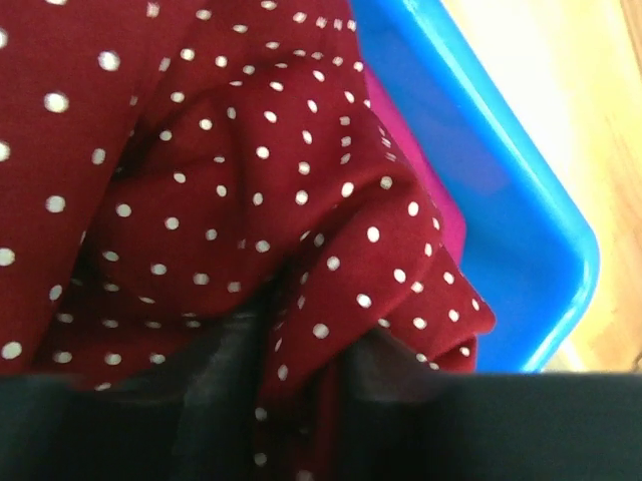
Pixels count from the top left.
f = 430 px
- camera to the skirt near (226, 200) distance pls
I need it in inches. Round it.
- 5 inches
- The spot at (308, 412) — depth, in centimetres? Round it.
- 10 centimetres
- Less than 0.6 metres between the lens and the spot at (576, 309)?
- yes
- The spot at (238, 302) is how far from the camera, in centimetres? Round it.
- 12 centimetres
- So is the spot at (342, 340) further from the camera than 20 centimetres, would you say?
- no
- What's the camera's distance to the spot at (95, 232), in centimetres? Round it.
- 12 centimetres
